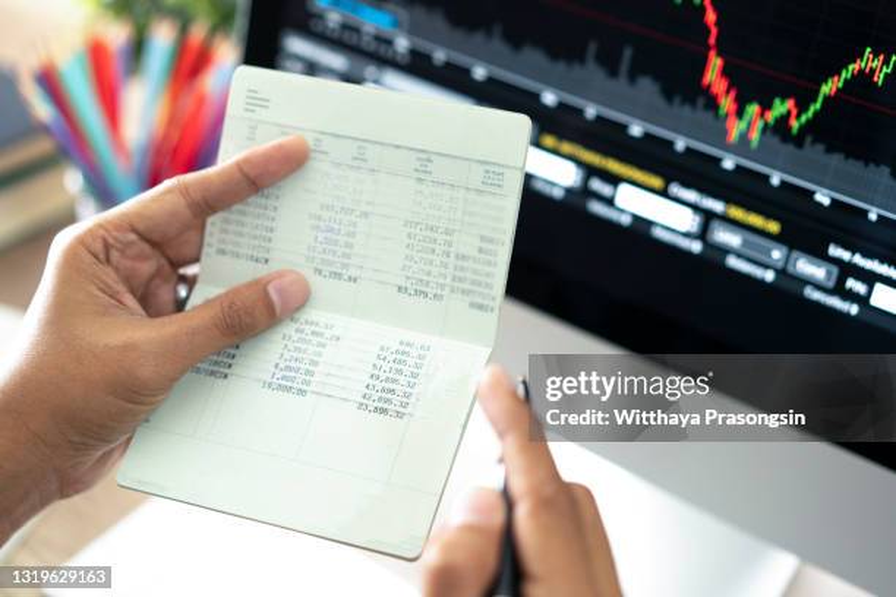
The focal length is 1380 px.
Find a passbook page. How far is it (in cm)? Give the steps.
Pixel: (360, 322)
Edges: (277, 524), (417, 98)
Apparent size = √((417 - 277)² + (524 - 98)²) = 448 px
Physical size ≈ 19.5 cm
Depth = focal length × physical size / apparent size = 1380 × 19.5 / 448 = 60.1 cm
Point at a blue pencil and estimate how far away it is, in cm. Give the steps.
Pixel: (152, 91)
Edges: (138, 183), (164, 21)
Apparent size = √((164 - 138)² + (183 - 21)²) = 164 px
Physical size ≈ 9.2 cm
Depth = focal length × physical size / apparent size = 1380 × 9.2 / 164 = 77.4 cm
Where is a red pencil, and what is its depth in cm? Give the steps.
Pixel: (176, 98)
Edges: (151, 183), (198, 24)
Apparent size = √((198 - 151)² + (183 - 24)²) = 166 px
Physical size ≈ 9.5 cm
Depth = focal length × physical size / apparent size = 1380 × 9.5 / 166 = 79.0 cm
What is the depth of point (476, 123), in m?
0.599
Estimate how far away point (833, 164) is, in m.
0.588
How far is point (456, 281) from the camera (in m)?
0.600
